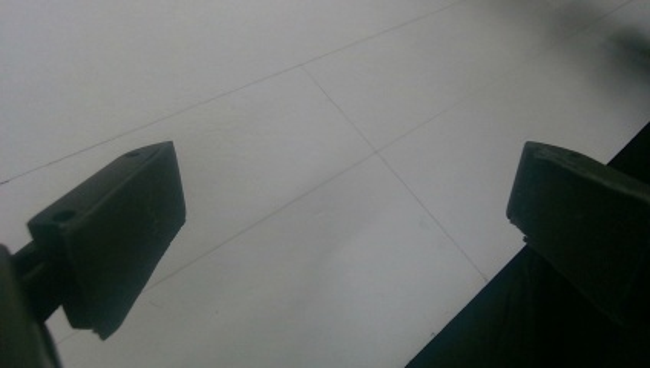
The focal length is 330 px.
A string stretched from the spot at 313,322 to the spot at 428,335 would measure 6.4cm.
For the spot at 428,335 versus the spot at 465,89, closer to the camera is the spot at 428,335.
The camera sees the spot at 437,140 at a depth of 24.7cm.
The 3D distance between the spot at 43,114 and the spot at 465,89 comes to 30.2cm.
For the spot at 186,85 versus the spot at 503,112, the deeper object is the spot at 503,112.
